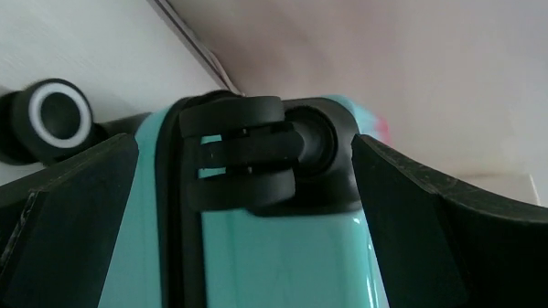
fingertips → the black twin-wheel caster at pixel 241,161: 1.4cm.
